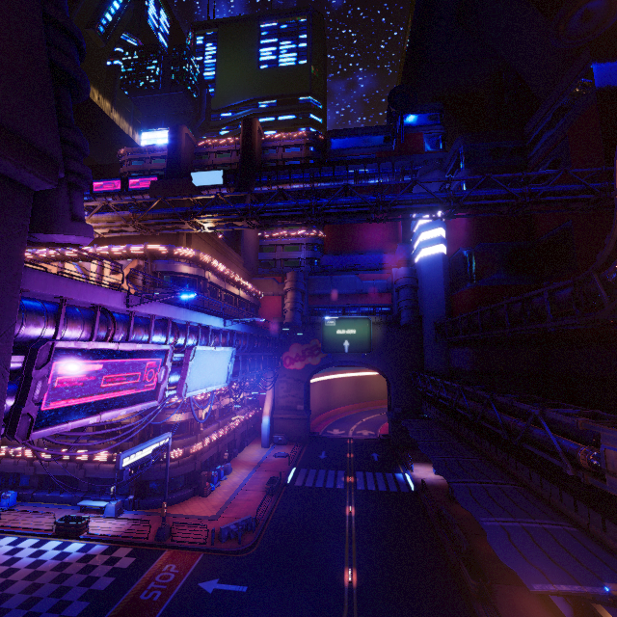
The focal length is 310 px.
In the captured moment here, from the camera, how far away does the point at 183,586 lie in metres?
17.8

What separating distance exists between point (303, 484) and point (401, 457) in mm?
14510

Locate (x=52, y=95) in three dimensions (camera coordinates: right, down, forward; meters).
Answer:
(-7.78, -6.47, 9.38)

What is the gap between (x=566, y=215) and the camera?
31.1 metres

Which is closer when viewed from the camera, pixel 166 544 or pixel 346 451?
pixel 166 544

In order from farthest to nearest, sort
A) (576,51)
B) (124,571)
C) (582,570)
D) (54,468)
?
1. (576,51)
2. (54,468)
3. (124,571)
4. (582,570)

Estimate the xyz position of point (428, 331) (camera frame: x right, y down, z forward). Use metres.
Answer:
(17.34, 3.27, 44.56)

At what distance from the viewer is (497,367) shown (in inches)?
1358

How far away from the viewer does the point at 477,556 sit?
20172mm

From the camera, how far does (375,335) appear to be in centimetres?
4675

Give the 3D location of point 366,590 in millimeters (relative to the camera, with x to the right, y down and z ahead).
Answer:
(3317, 16039, 17547)

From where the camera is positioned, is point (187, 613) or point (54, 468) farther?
point (54, 468)

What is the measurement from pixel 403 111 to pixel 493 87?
23.8m

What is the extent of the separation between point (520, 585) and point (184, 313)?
24948 mm

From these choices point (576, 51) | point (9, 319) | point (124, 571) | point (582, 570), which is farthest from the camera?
point (576, 51)

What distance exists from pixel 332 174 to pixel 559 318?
150ft

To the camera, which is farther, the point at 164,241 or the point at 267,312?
the point at 267,312

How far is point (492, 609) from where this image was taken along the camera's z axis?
16.0 m

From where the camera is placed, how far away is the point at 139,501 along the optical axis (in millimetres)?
26172

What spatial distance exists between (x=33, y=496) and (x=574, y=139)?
2374 inches

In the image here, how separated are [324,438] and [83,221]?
45.5 metres

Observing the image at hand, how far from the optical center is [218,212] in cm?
2456

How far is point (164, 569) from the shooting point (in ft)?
63.1
